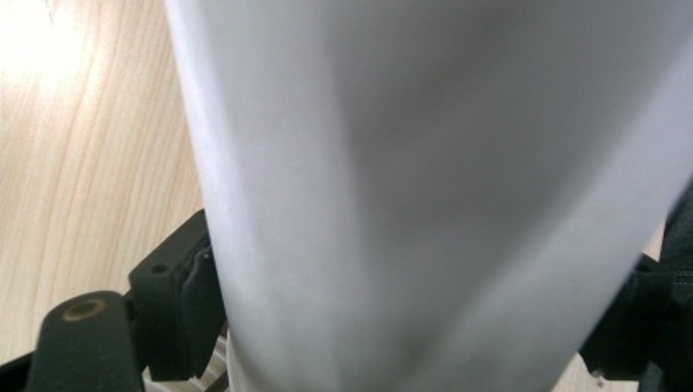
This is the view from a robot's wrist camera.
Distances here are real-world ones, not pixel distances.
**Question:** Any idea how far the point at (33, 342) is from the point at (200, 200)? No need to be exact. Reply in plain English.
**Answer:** Going straight from the point at (33, 342) to the point at (200, 200) covers 0.15 m.

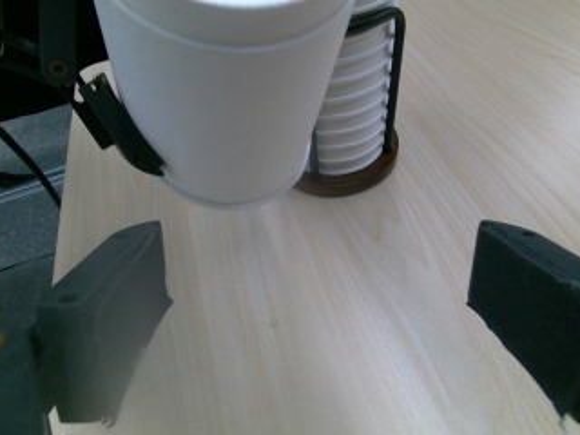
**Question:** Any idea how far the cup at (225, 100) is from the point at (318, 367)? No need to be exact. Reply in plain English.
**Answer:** Going straight from the cup at (225, 100) to the point at (318, 367) covers 0.17 m.

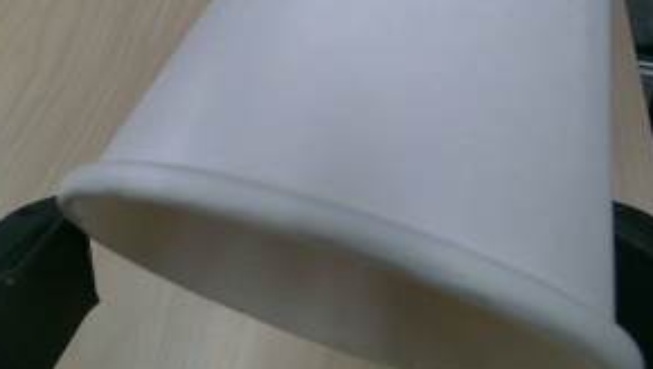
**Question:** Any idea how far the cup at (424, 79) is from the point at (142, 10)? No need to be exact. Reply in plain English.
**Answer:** Going straight from the cup at (424, 79) to the point at (142, 10) covers 0.31 m.

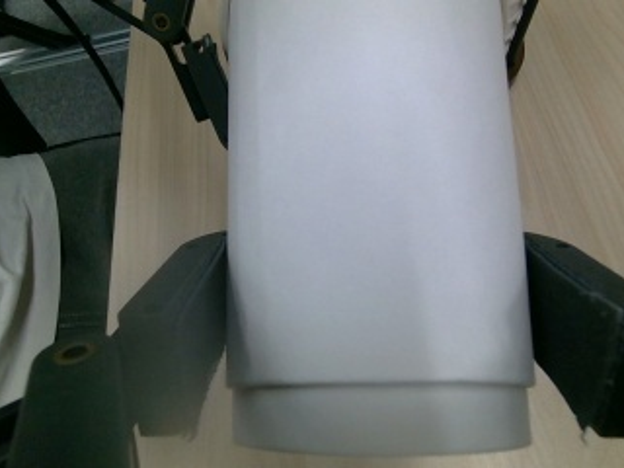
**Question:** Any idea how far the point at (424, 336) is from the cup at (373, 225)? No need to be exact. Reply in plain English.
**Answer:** Going straight from the point at (424, 336) to the cup at (373, 225) covers 0.02 m.

